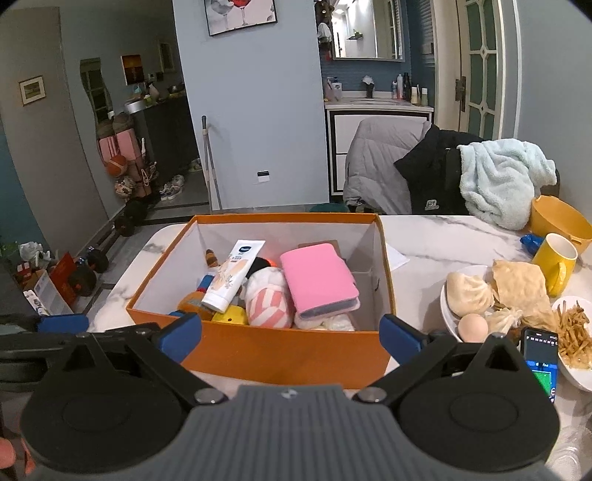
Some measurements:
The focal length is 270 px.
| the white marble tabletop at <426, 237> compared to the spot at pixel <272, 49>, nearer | the white marble tabletop at <426, 237> |
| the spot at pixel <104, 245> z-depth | 6.9 ft |
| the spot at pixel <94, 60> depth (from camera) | 5.9 ft |
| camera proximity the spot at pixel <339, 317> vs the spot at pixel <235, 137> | the spot at pixel <339, 317> |
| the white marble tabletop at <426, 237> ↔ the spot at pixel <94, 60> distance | 10.8 ft |
